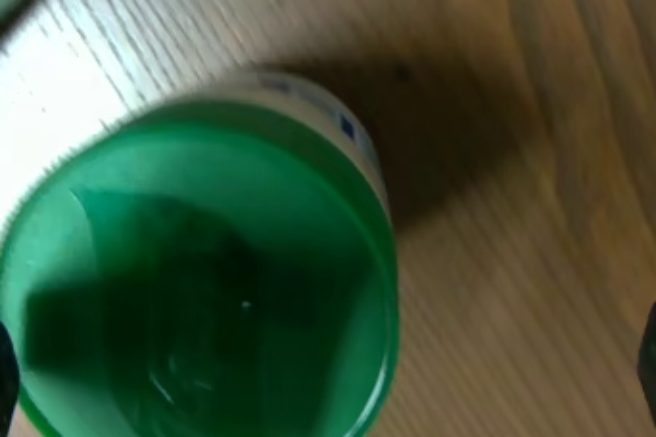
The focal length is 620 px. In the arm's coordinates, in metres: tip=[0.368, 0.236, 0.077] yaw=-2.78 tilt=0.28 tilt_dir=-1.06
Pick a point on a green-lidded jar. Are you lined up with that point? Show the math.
Green-lidded jar: pixel (196, 301)
Where the gripper would land: (311, 367)
Gap right in the image: about -0.016 m
Gap up in the image: about 0.011 m
Image right, in the arm's axes = (cos(yaw), sin(yaw)) = (cos(-2.78), sin(-2.78)) = (-0.935, -0.354)
Image up, in the arm's axes = (-sin(yaw), cos(yaw)) = (0.354, -0.935)
Move = gap right * image right + gap up * image up = -0.016 * (-0.935, -0.354) + 0.011 * (0.354, -0.935) = (0.019, -0.005) m
New position = tip + move = (0.368, 0.236) + (0.019, -0.005) = (0.387, 0.231) m
Length of the move = sqrt(0.019^2 + (-0.005)^2) = 0.01965 m
Lined up (within 0.02 m)? 0.01965 < 0.02, so yes
